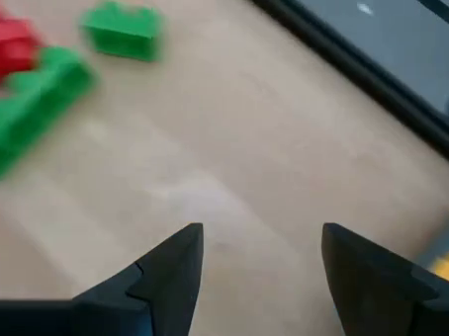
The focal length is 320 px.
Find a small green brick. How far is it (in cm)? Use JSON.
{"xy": [122, 29], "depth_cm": 26.9}
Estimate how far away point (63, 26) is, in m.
0.302
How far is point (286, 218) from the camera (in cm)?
27.4
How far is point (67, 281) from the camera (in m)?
0.255
